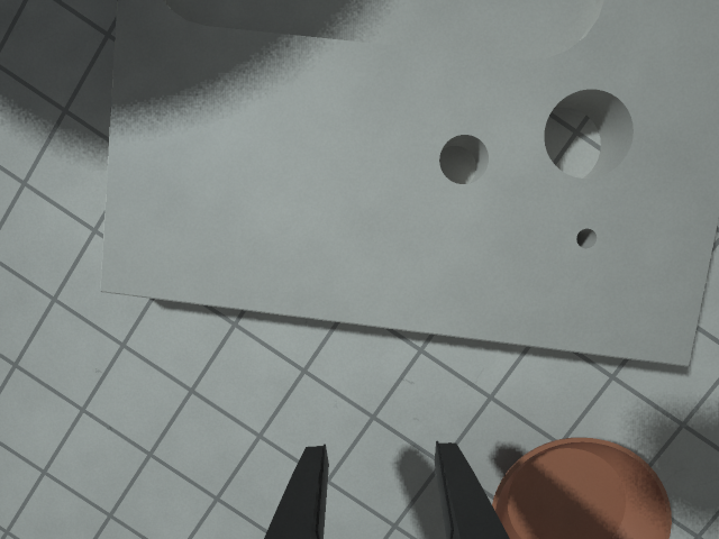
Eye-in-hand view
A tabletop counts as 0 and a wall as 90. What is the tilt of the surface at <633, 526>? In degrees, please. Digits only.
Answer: 46
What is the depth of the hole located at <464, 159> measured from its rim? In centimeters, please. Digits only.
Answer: 1.5
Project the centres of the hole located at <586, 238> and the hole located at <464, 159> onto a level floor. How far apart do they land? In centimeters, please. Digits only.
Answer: 4.3
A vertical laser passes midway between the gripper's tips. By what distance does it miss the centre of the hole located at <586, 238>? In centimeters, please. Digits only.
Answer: 8.4
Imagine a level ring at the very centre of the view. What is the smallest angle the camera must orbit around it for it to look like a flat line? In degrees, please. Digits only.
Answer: 84
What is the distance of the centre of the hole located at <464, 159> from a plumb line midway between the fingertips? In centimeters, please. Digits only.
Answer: 8.5
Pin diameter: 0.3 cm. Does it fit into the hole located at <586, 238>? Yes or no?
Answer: Yes.
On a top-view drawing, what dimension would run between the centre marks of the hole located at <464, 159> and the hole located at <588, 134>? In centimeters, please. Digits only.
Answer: 3.6
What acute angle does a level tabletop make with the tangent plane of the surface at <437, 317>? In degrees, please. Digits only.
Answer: 0
